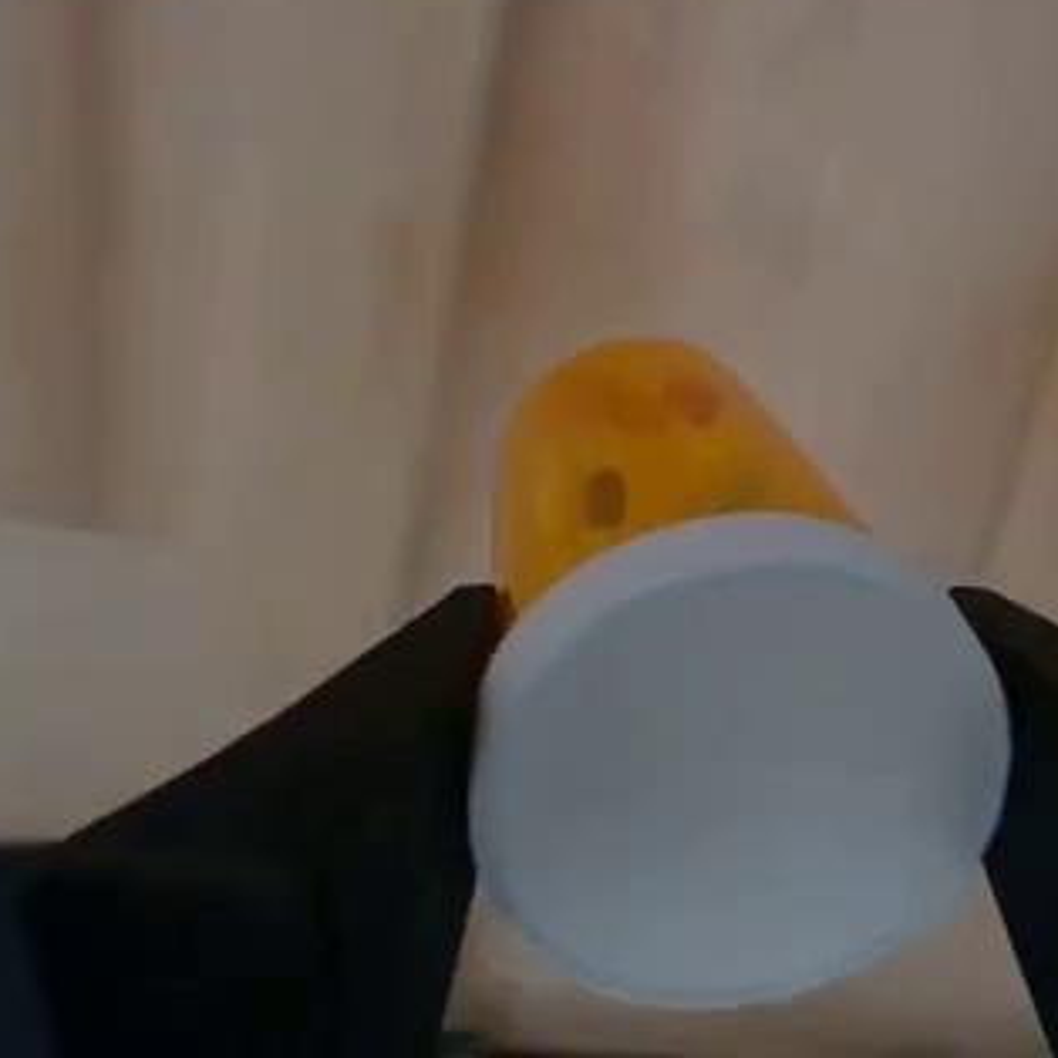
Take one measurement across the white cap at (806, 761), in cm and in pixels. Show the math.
Physical size ≈ 4.3 cm
Endpoints: (476, 761), (1009, 761)
Size in pixels = 1009 − 476 = 533 px
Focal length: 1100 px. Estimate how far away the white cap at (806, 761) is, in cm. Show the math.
Distance = focal length × physical size ÷ size in pixels = 1100 × 4.3 ÷ 533 = 8.9 cm
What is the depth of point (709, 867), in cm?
8.9
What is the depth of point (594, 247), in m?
0.236
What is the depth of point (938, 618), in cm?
8.4
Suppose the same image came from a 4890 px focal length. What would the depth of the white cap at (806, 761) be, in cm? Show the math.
Distance = focal length × physical size ÷ size in pixels = 4890 × 4.3 ÷ 533 = 39.5 cm
